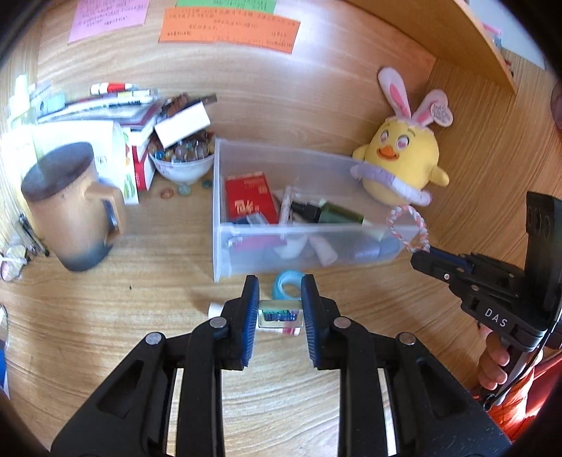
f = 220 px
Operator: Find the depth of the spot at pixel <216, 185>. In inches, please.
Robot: 7.5 in
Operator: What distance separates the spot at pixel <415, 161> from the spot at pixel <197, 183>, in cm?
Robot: 36.1 cm
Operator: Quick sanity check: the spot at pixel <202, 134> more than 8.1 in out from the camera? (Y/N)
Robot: Y
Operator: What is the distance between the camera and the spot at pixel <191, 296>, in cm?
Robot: 18.8 cm
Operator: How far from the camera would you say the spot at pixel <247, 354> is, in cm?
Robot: 6.9 cm
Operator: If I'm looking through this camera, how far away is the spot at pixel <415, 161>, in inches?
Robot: 12.0 in
